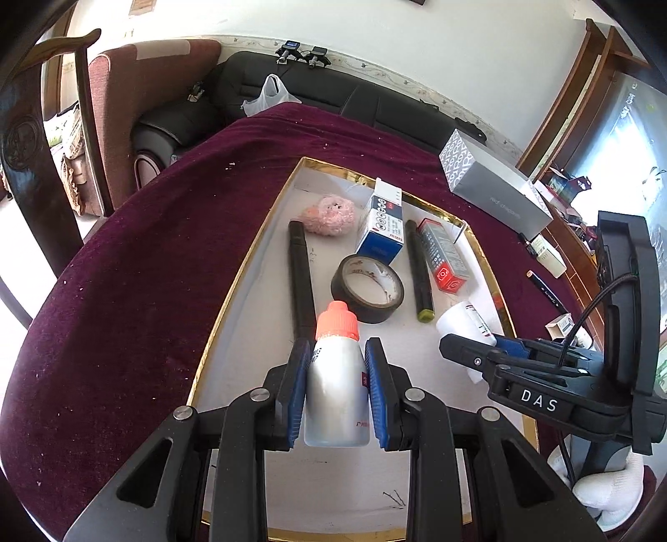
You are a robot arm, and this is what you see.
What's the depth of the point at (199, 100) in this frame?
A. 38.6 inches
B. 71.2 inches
A
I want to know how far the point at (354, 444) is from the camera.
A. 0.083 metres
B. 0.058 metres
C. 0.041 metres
A
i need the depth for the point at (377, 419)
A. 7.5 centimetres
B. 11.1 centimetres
A
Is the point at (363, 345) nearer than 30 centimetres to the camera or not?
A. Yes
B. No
A
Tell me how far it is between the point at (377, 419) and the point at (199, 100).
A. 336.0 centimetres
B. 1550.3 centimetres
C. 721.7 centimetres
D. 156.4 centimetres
D
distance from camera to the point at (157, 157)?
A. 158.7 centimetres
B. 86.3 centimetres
B
